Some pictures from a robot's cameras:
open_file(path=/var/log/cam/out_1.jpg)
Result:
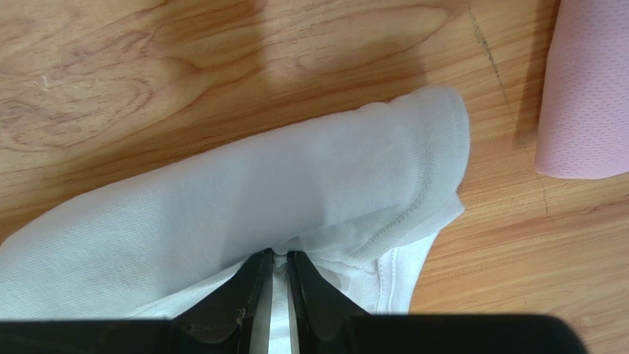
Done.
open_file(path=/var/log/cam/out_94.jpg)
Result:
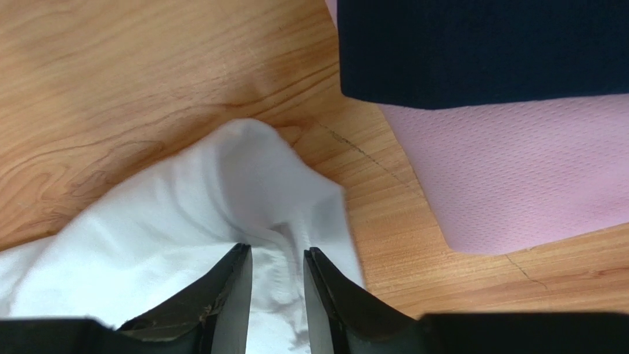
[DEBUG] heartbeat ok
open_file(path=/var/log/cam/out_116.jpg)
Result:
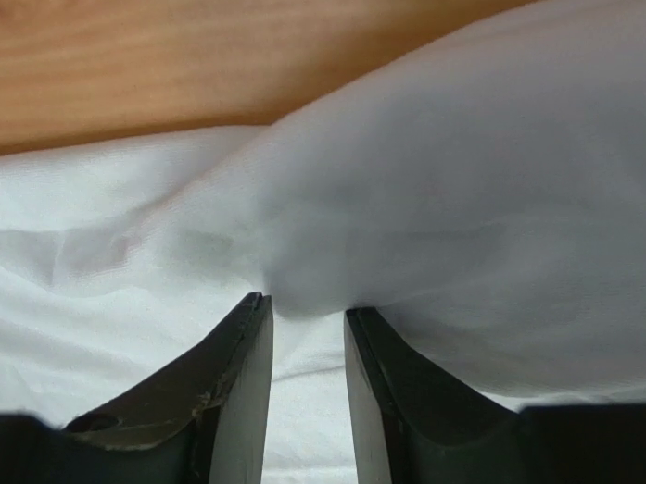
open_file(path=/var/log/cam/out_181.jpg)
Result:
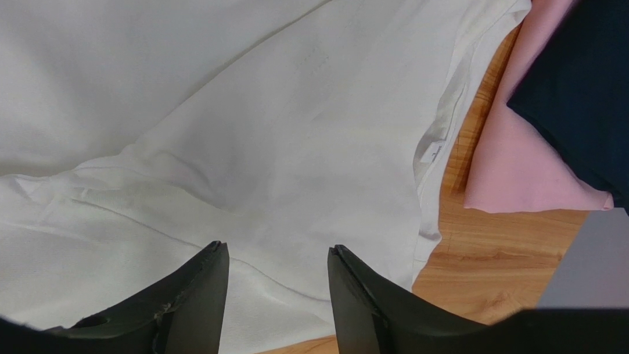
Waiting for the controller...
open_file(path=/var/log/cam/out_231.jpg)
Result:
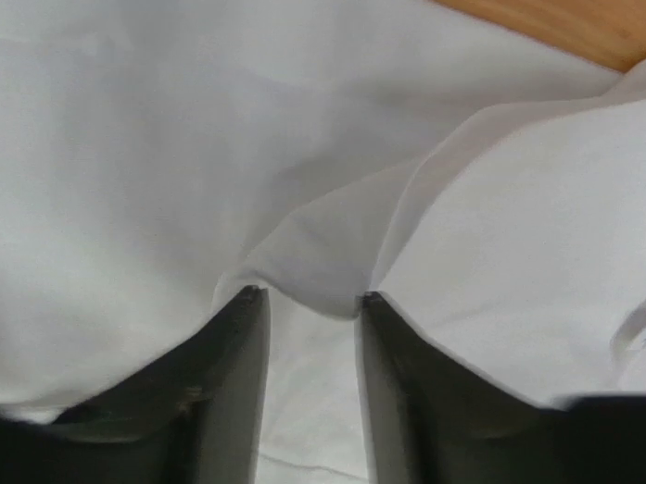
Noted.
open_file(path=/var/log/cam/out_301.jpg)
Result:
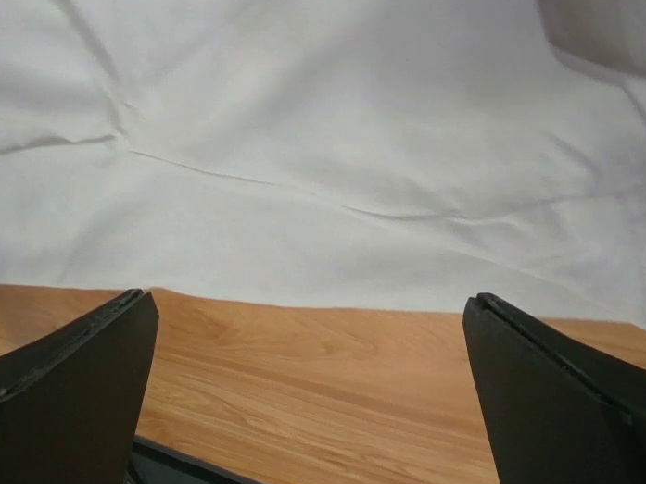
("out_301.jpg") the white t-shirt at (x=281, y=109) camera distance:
228 millimeters
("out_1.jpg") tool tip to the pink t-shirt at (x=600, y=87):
114 millimeters
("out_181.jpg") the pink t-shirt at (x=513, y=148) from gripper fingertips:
192 millimeters
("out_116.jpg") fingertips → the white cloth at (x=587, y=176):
77 millimeters
